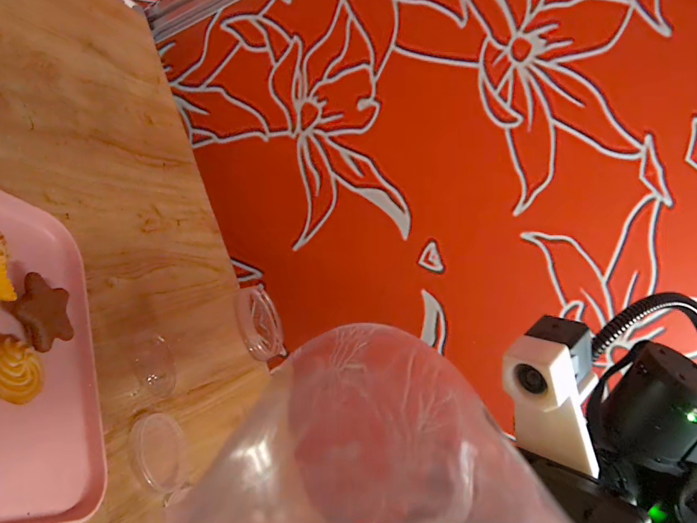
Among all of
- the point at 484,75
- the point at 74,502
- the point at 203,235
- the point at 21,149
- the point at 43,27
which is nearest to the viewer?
the point at 74,502

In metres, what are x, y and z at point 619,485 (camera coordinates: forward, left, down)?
(0.359, -0.183, 0.142)

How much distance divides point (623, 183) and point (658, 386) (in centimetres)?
43.8

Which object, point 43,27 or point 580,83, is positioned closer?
point 43,27

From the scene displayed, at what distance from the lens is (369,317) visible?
2.652 feet

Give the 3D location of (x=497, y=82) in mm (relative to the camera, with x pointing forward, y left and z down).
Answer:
(756, -200, -220)

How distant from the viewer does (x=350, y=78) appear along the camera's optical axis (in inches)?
31.56

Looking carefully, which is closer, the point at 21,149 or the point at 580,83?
the point at 21,149

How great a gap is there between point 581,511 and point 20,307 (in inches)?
14.55

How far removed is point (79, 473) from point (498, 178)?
1.951 ft

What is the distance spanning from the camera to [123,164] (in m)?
0.593

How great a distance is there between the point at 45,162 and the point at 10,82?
65 millimetres

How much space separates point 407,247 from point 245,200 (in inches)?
9.99

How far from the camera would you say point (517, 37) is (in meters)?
0.749

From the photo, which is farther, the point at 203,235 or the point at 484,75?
the point at 484,75

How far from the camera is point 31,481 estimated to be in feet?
1.150

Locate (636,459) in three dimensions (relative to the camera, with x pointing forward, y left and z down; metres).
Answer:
(0.355, -0.192, 0.124)

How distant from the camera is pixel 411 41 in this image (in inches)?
30.75

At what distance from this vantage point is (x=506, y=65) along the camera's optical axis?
75.2 cm

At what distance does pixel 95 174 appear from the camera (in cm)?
54.0

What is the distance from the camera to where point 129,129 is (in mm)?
632

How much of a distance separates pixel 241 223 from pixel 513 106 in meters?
0.416

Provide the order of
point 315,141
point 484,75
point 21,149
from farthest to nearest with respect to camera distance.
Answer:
point 315,141 → point 484,75 → point 21,149
